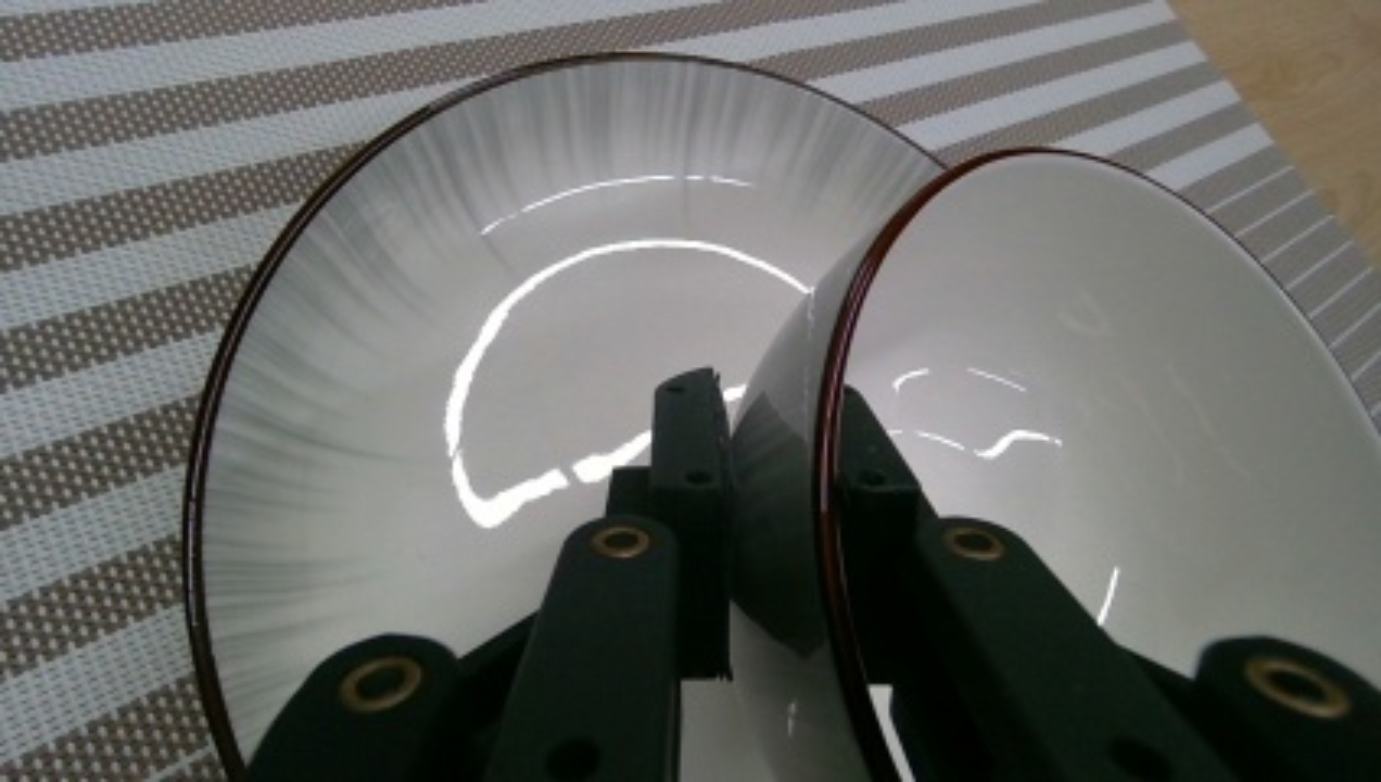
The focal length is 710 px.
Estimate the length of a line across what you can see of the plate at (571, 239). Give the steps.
Real size ≈ 14.5 cm
Edge pixels: (192, 640), (745, 69)
Apparent size = √((745 − 192)² + (640 − 69)²) = 795 px
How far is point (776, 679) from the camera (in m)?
0.076
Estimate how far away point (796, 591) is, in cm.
7.2
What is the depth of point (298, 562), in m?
0.112
